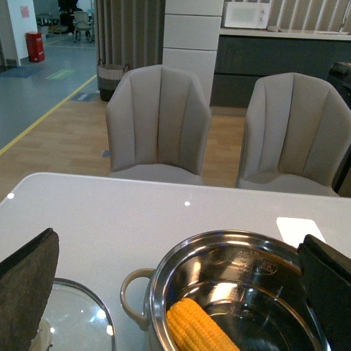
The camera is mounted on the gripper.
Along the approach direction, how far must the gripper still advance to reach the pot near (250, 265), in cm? 21.6 cm.
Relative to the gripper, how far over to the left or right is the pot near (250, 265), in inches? Right: 5.2 in.
